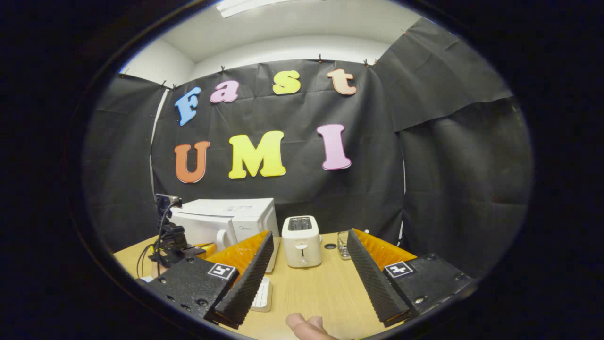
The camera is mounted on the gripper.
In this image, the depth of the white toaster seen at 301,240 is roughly 44 cm.
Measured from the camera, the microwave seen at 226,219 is 39 cm away.
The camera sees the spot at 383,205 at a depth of 82 cm.
